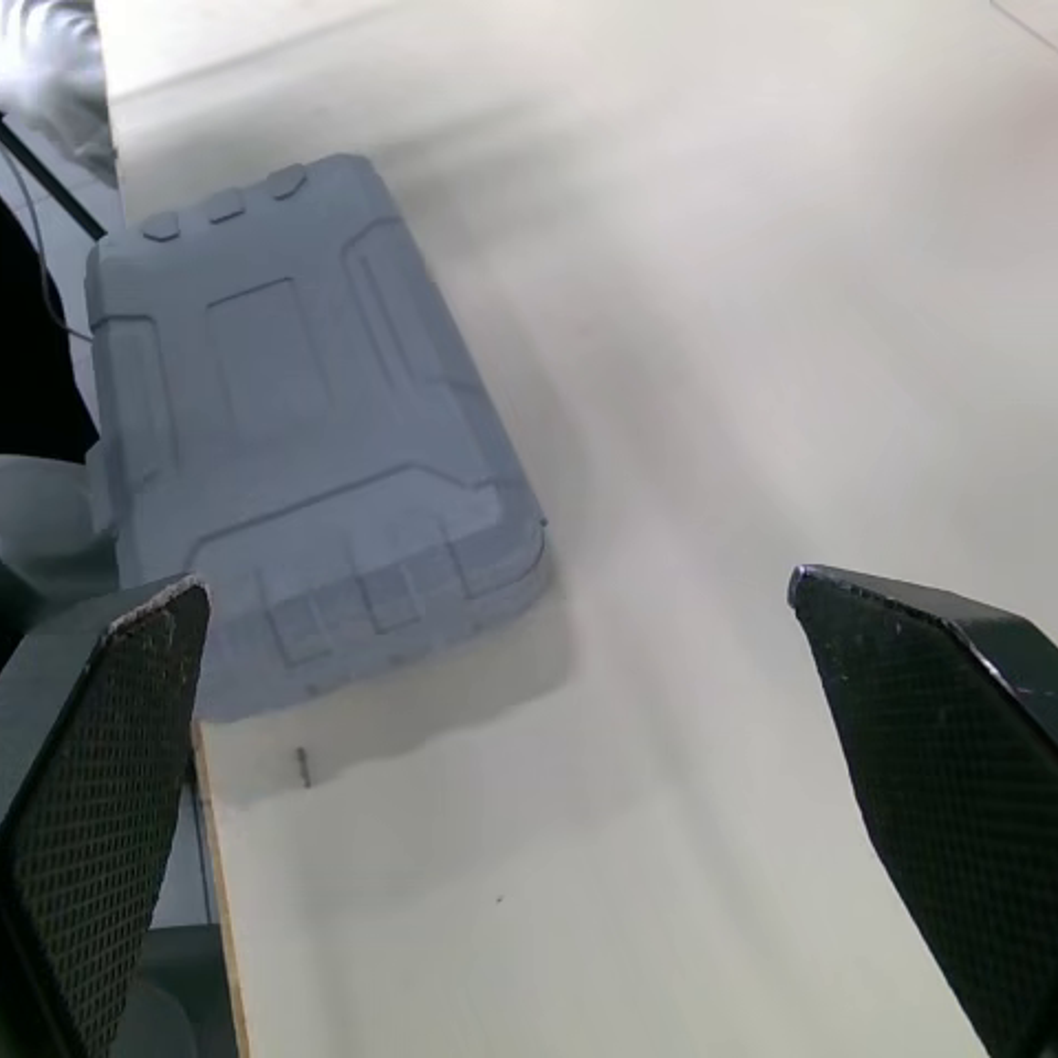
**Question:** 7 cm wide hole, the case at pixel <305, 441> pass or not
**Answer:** No.

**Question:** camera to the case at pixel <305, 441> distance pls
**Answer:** 245 mm.

